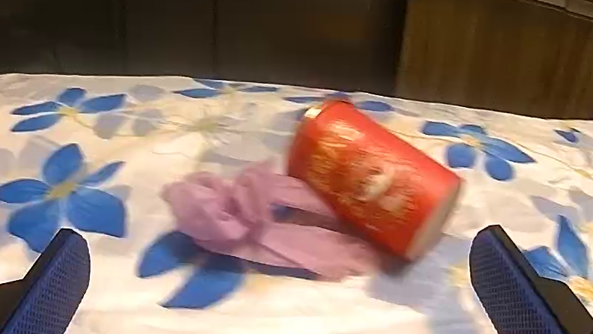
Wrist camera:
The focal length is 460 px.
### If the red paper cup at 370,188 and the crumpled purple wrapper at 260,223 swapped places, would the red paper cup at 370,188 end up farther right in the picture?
no

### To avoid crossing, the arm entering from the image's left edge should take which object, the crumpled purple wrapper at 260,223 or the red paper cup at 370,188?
the crumpled purple wrapper

